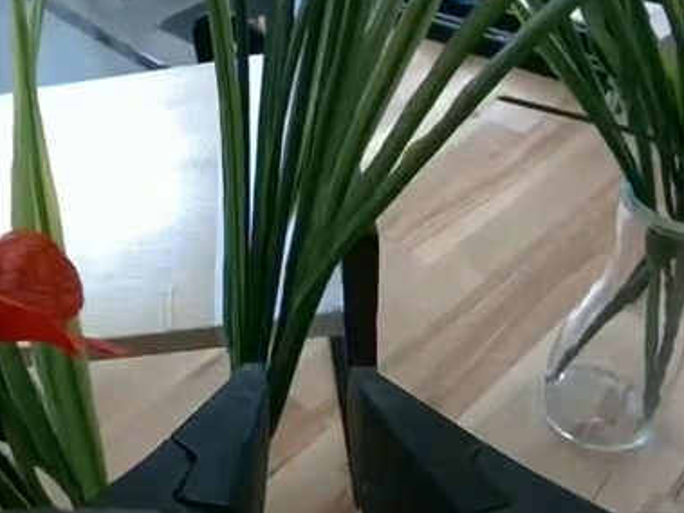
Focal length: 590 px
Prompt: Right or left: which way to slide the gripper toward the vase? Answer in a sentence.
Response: That's right.

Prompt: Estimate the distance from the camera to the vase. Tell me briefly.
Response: Maybe 27.0 cm.

